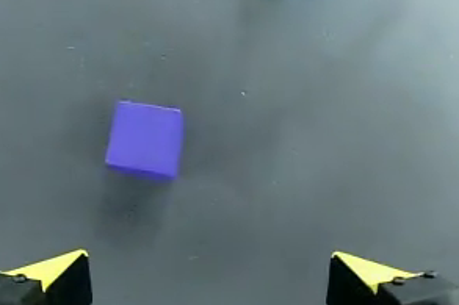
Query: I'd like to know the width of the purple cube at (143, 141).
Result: 3.3 centimetres
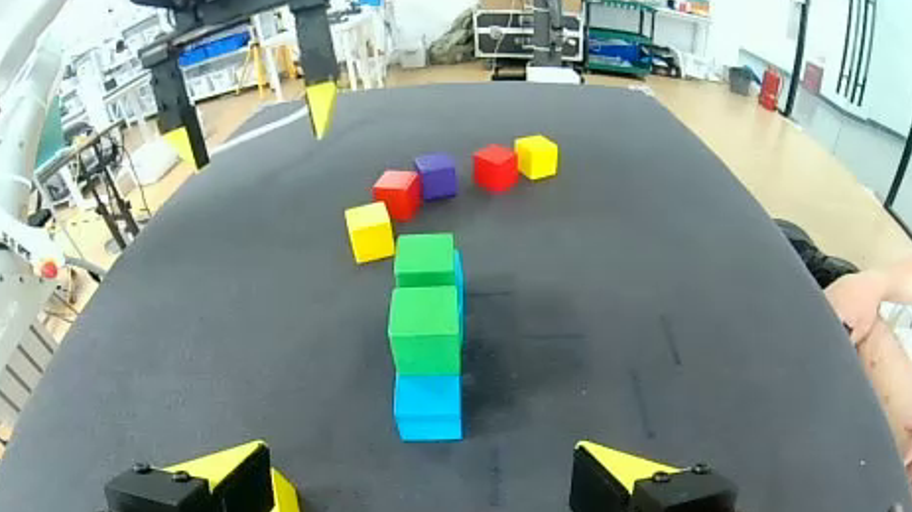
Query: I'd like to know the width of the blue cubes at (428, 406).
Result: 3.2 centimetres
